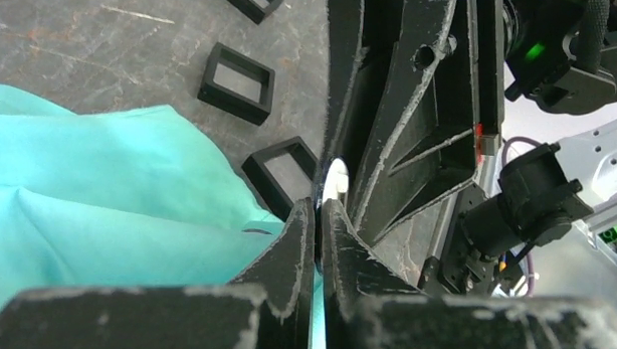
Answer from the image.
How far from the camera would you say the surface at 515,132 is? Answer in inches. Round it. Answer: 29
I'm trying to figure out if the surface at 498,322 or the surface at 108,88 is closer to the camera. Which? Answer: surface at 498,322
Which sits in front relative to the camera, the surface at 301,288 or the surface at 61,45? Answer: surface at 301,288
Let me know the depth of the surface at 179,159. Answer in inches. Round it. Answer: 13
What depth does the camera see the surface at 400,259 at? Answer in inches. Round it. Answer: 18
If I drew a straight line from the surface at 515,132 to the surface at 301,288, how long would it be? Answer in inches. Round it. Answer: 30
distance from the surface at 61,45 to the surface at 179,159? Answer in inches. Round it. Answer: 6
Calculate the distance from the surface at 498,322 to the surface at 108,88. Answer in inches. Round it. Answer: 15
